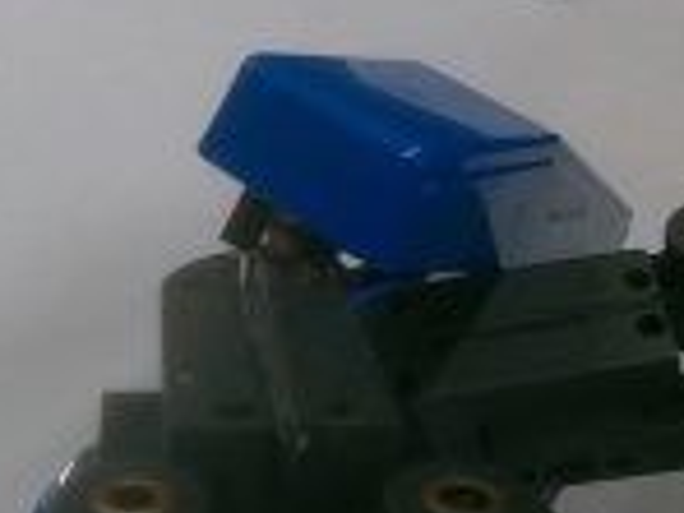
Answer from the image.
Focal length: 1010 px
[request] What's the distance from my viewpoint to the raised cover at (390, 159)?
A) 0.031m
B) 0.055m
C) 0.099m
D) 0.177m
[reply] C)
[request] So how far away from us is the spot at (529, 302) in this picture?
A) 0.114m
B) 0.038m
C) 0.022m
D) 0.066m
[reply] A)
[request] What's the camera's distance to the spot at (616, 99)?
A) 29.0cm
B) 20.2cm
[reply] A)
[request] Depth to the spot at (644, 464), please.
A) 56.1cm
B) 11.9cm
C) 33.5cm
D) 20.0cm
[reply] B)
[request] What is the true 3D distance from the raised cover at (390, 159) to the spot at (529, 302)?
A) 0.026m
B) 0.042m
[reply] A)
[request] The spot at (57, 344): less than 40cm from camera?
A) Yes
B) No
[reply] A)
